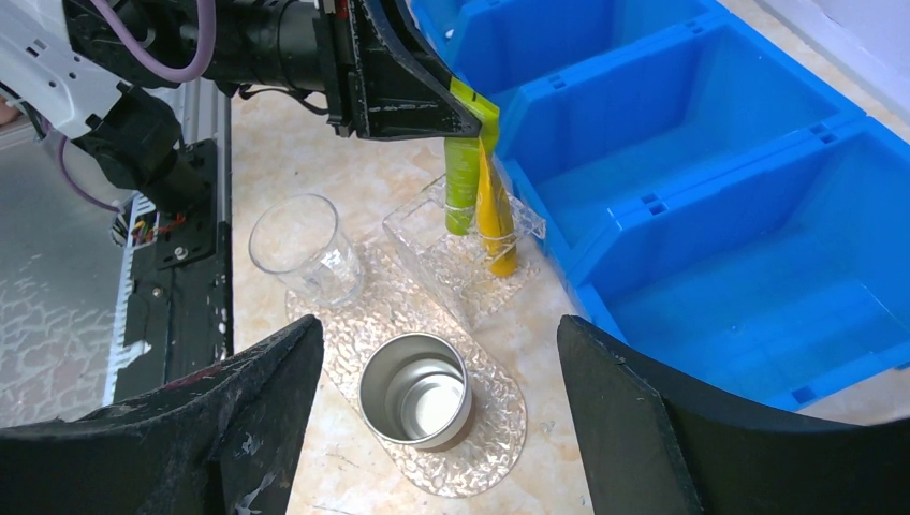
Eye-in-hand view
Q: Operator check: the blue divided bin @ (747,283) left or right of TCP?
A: Right
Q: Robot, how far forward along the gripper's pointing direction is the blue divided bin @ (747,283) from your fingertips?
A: 15.9 cm
